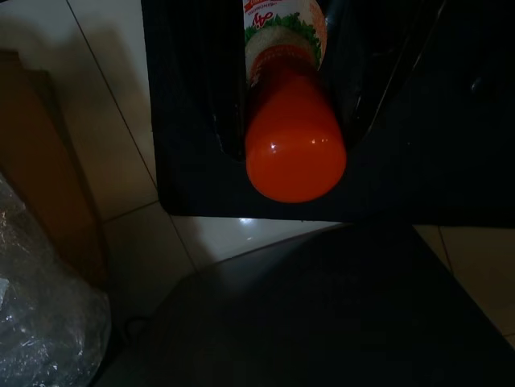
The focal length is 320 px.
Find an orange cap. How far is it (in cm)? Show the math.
Pixel: (294, 141)
Endpoints: (248, 130), (339, 130)
Size in pixels = 339 − 248 = 91 px
True size ≈ 2.1 cm
Distance from the camera = focal length × true size ÷ size in pixels = 320 × 2.1 ÷ 91 = 7.4 cm
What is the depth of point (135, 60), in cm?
69.4
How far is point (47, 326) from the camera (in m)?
0.490
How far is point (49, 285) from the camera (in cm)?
51.4
